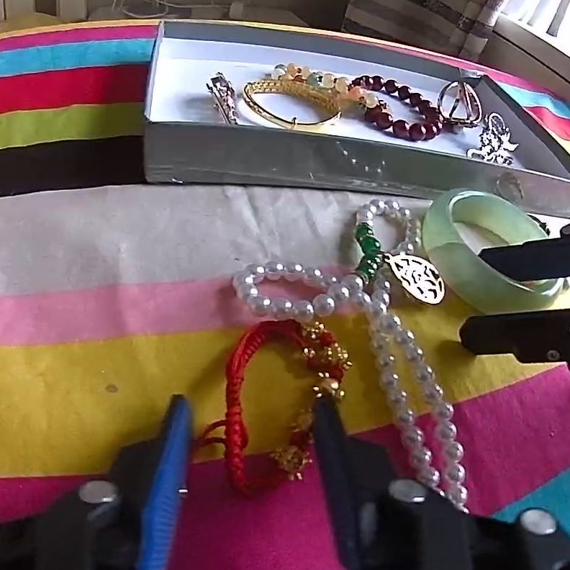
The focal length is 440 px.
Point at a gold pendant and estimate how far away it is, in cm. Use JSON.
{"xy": [420, 279], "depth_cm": 17.6}
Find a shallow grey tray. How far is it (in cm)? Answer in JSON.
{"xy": [188, 143], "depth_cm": 18.5}
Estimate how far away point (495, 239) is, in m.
0.217
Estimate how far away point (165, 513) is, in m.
0.080
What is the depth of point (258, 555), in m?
0.110
